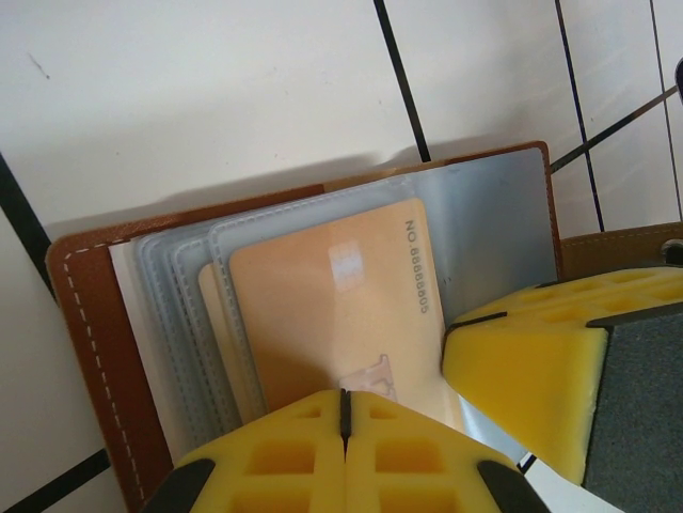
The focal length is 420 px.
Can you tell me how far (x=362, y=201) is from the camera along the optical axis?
0.101 metres

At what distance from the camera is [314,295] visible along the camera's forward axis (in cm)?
9.2

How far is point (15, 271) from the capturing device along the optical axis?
7.2 centimetres

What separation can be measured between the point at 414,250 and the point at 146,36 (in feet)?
0.246

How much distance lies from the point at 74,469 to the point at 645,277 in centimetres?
14.2

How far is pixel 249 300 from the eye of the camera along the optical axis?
0.275ft

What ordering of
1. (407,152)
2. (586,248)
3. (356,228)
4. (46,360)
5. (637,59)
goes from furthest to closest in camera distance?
1. (637,59)
2. (586,248)
3. (407,152)
4. (356,228)
5. (46,360)

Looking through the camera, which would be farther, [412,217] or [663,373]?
[412,217]

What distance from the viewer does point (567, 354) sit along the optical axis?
8.7 centimetres

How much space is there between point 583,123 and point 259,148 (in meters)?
0.156

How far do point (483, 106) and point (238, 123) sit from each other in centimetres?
9.0

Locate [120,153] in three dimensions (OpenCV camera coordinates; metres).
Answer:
(-0.042, -0.020, 0.081)

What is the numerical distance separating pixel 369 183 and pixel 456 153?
0.048m

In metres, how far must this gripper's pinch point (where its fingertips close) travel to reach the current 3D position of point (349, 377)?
0.008

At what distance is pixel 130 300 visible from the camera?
7.5cm

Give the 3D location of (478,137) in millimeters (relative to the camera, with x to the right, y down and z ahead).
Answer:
(47, -41, 143)

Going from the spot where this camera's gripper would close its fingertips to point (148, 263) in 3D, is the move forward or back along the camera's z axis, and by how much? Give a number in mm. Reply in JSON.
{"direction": "back", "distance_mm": 17}

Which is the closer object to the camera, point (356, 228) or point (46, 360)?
point (46, 360)

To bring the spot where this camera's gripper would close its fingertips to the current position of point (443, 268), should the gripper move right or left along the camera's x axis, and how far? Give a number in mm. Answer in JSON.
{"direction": "right", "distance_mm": 27}

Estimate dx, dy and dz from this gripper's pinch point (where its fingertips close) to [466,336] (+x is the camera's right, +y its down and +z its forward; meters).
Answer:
(0.031, -0.015, 0.014)

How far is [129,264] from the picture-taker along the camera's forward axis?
7.6cm

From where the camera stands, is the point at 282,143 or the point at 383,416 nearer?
the point at 383,416

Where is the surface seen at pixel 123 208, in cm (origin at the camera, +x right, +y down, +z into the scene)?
(-4.2, -1.0, 8.2)

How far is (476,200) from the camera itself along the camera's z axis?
125mm

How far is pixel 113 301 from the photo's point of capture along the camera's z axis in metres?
0.076

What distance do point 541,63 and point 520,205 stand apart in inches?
2.67

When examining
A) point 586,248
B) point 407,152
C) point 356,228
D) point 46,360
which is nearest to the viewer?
point 46,360
